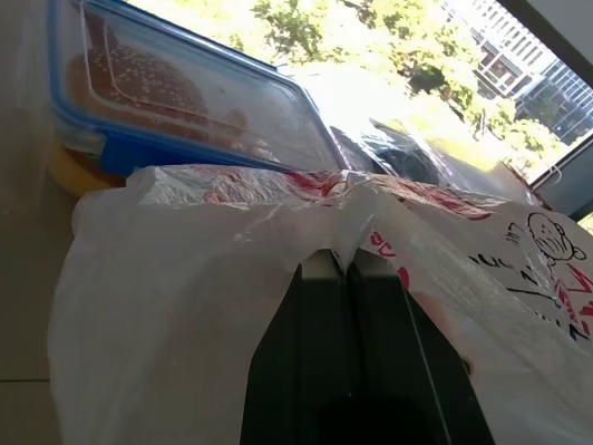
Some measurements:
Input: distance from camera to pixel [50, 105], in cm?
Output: 20.9 cm.
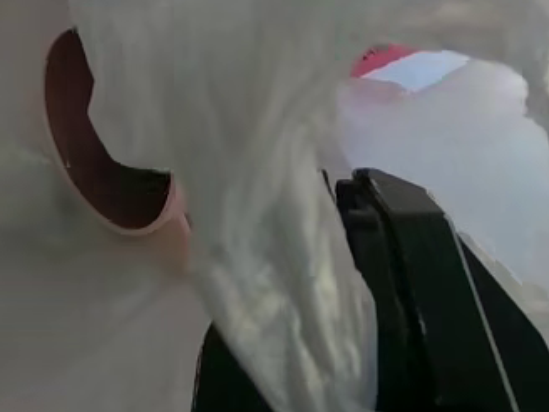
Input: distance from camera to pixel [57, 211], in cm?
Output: 26.3 cm.
